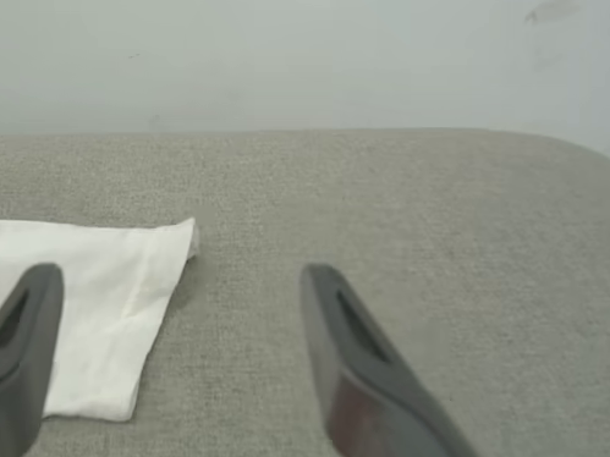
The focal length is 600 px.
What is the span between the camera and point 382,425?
0.079m

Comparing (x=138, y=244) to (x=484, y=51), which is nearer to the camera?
(x=138, y=244)

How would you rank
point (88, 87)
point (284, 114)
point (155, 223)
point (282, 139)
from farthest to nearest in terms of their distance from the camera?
point (284, 114), point (88, 87), point (282, 139), point (155, 223)

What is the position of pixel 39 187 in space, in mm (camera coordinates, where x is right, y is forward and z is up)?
(-147, 311, 24)

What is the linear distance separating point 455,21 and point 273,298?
398mm

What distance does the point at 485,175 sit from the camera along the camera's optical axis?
0.382 meters

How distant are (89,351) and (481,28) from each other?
0.486 metres

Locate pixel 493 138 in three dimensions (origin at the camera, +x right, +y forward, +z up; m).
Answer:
(0.123, 0.435, 0.060)

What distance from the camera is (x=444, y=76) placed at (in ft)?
1.959

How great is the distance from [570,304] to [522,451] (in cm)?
9.2

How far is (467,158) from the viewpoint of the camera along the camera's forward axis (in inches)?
15.76

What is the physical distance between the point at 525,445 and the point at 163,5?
434 millimetres

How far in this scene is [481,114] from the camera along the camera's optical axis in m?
0.629

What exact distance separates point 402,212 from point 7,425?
0.278 m

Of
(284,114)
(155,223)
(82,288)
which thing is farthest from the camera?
(284,114)

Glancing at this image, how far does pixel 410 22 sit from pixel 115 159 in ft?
1.065

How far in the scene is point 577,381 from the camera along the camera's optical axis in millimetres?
258

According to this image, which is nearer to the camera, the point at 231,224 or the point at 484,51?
the point at 231,224

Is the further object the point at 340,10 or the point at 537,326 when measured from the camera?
the point at 340,10

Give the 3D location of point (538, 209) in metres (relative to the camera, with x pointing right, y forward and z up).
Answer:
(0.124, 0.358, 0.010)

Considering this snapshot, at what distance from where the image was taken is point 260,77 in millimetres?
561

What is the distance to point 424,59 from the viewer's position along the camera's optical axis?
0.584 meters

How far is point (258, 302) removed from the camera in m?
0.261
